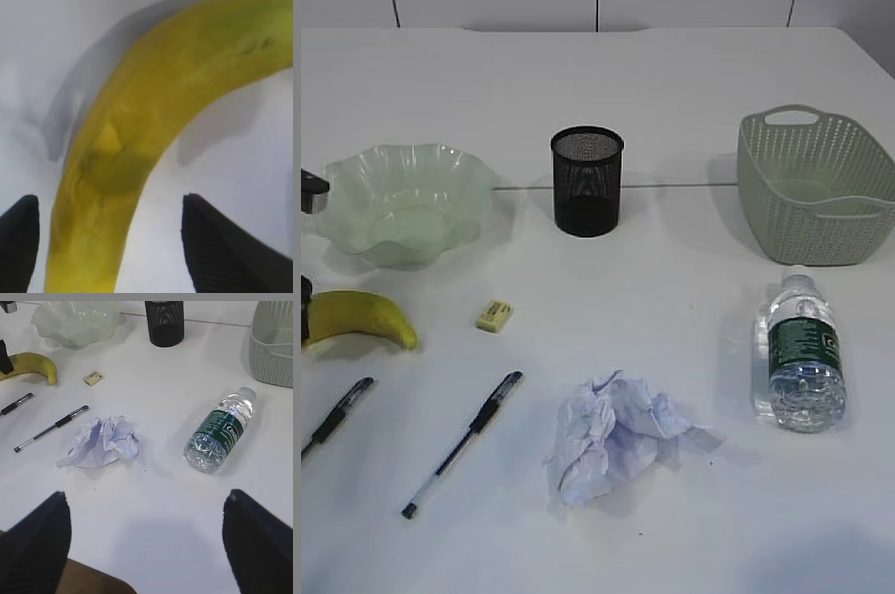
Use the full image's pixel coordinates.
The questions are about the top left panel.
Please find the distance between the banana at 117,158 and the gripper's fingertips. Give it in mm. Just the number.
27
